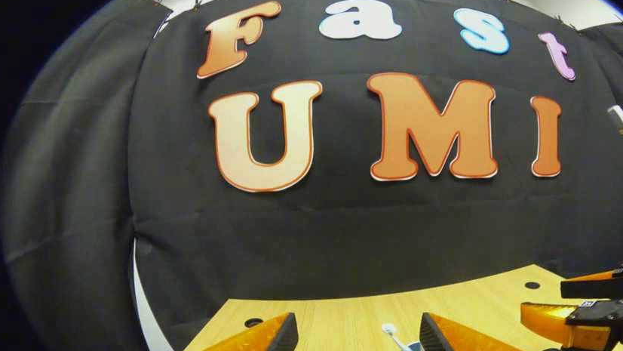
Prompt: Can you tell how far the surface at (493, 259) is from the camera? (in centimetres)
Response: 59 centimetres

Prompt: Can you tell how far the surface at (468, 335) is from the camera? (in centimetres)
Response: 8 centimetres

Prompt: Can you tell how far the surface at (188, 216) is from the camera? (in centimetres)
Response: 69 centimetres

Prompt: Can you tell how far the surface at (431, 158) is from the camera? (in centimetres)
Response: 59 centimetres

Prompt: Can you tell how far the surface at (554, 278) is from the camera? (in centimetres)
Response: 44 centimetres

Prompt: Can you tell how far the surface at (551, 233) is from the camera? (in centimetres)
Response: 55 centimetres

